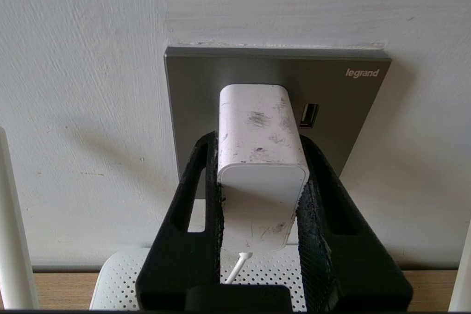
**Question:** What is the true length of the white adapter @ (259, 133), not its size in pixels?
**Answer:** 6.9 cm

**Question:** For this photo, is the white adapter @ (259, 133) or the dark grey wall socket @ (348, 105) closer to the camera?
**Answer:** the white adapter

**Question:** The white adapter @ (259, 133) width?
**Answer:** 2.8 cm

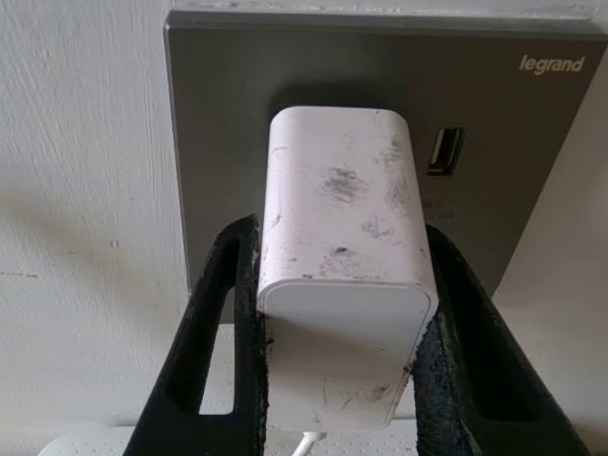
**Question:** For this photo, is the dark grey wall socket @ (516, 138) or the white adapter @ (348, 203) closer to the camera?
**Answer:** the white adapter

